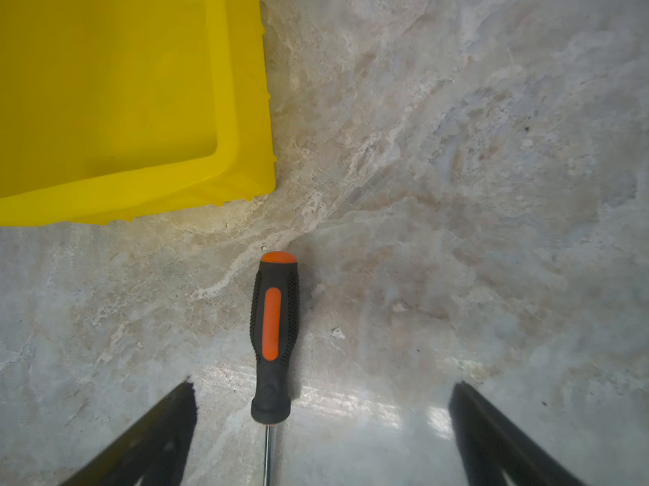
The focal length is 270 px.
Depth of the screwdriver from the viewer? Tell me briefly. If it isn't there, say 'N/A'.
Relative to the camera, the screwdriver sits at a depth of 0.163 metres.
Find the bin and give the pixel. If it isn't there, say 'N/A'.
(241, 126)
